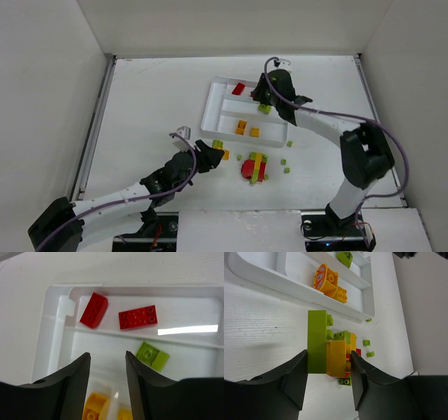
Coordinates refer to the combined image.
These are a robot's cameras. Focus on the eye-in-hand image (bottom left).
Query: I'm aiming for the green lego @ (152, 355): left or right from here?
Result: Right
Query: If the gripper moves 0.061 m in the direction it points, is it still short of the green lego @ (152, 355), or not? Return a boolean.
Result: False
